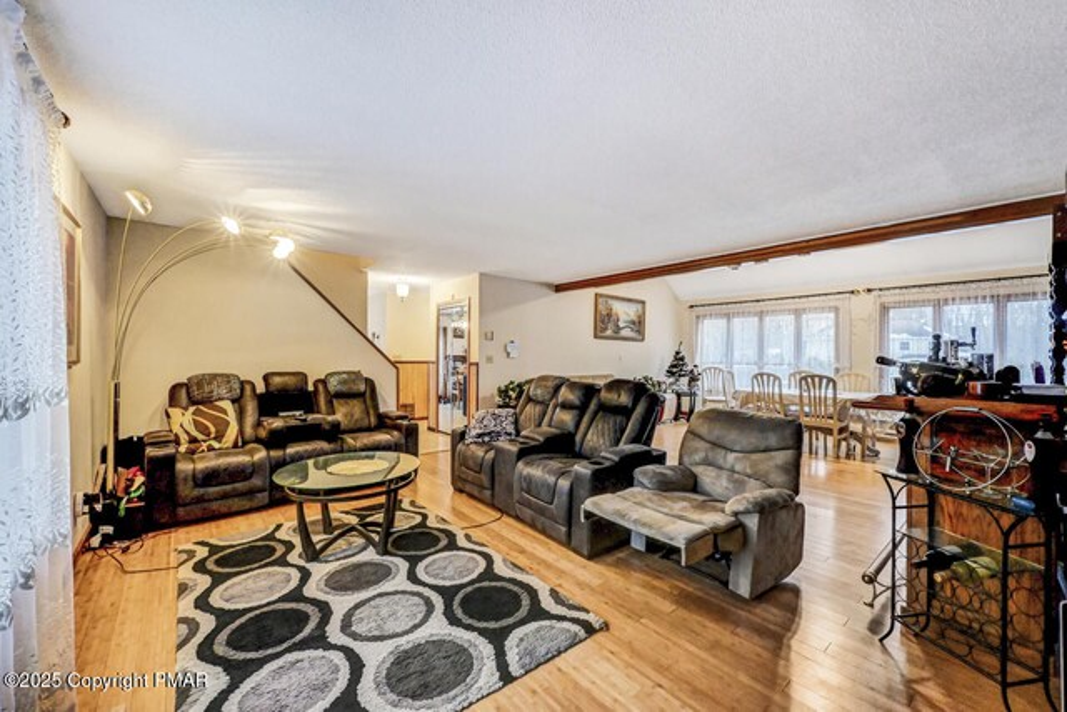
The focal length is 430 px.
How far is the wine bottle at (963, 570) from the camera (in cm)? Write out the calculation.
Opposite edges: (935, 580), (997, 563)
True size: about 27.3 cm
Apparent size = sqrt((997 - 935)^2 + (580 - 563)^2) = 64 px
Distance = focal length * true size / apparent size = 430 * 27.3 / 64 = 183.4 cm
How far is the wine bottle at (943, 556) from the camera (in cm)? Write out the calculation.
Opposite edges: (913, 563), (981, 549)
True size: about 30.0 cm
Apparent size = sqrt((981 - 913)^2 + (563 - 549)^2) = 69 px
Distance = focal length * true size / apparent size = 430 * 30.0 / 69 = 187.0 cm
